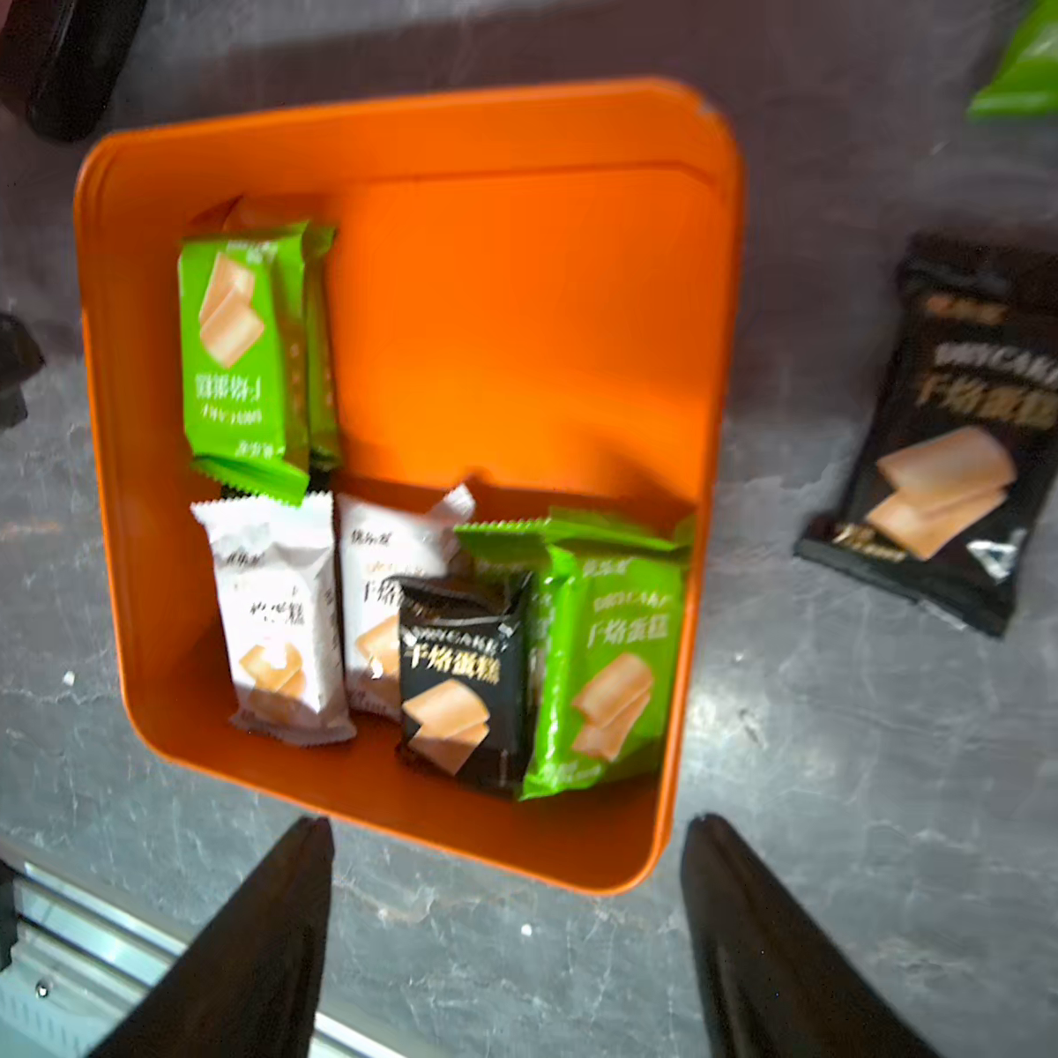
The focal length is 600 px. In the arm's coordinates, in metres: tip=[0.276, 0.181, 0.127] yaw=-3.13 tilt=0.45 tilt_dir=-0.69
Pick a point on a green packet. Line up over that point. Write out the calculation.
Green packet: at (607, 604)
Spot straight below the gripper: (604, 655)
Gap right in the image ≈ 0.000 m
Gap up in the image ≈ 0.014 m
Image right, in the arm's axes = (cos(yaw), sin(yaw)) = (cos(-3.13), sin(-3.13)) = (-1.000, -0.012)
Image up, in the arm's axes = (-sin(yaw), cos(yaw)) = (0.012, -1.000)
Move = gap right · image right + gap up · image up = 0.000 · (-1.000, -0.012) + 0.014 · (0.012, -1.000) = (0.000, -0.014) m
Goal = tip + move = (0.276, 0.181) + (0.000, -0.014) = (0.276, 0.167) m
Distance to move = √(0.000² + (-0.014)²) = 0.014 m
Lined up to begin with (within 0.02 m)? 0.014 < 0.02, so yes
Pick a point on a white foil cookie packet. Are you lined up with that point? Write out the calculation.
White foil cookie packet: at (272, 541)
Spot straight below the gripper: (604, 655)
Gap right in the image ≈ -0.120 m
Gap up in the image ≈ 0.021 m
Image right, in the arm's axes = (cos(yaw), sin(yaw)) = (cos(-3.13), sin(-3.13)) = (-1.000, -0.012)
Image up, in the arm's axes = (-sin(yaw), cos(yaw)) = (0.012, -1.000)
Move = gap right · image right + gap up · image up = -0.120 · (-1.000, -0.012) + 0.021 · (0.012, -1.000) = (0.120, -0.020) m
Goal = tip + move = (0.276, 0.181) + (0.120, -0.020) = (0.396, 0.161) m
Distance to move = √(0.120² + (-0.020)²) = 0.122 m
Lined up (within 0.02 m)? 0.122 ≥ 0.02, so no
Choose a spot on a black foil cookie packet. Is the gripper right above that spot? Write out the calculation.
Black foil cookie packet: at (1018, 321)
Spot straight below the gripper: (604, 655)
Gap right in the image ≈ 0.093 m
Gap up in the image ≈ 0.085 m
Image right, in the arm's axes = (cos(yaw), sin(yaw)) = (cos(-3.13), sin(-3.13)) = (-1.000, -0.012)
Image up, in the arm's axes = (-sin(yaw), cos(yaw)) = (0.012, -1.000)
Move = gap right · image right + gap up · image up = 0.093 · (-1.000, -0.012) + 0.085 · (0.012, -1.000) = (-0.092, -0.086) m
Goal = tip + move = (0.276, 0.181) + (-0.092, -0.086) = (0.184, 0.095) m
Distance to move = √((-0.092)² + (-0.086)²) = 0.126 m
Lined up (within 0.02 m)? 0.126 ≥ 0.02, so no
